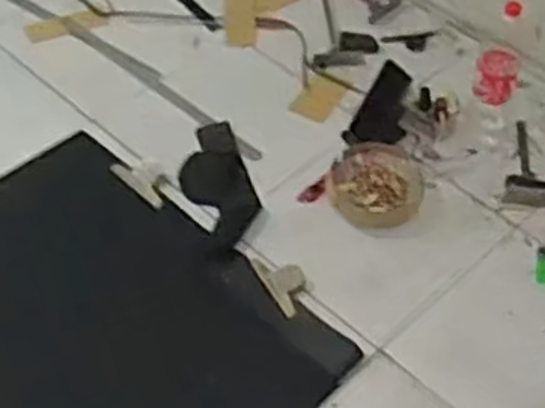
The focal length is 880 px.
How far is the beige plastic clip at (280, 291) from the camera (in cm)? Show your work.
Endpoints: (255, 260), (293, 316)
Physical size ≈ 12.2 cm
Size in the image = sqrt((293 - 255)^2 + (316 - 260)^2) = 68 px
Distance = focal length * physical size / size in the image = 880 * 12.2 / 68 = 157.9 cm
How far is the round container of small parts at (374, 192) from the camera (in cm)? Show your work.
Endpoints: (326, 187), (424, 187)
Physical size ≈ 18.7 cm
Size in the image = 424 - 326 = 98 px
Distance = focal length * physical size / size in the image = 880 * 18.7 / 98 = 167.9 cm
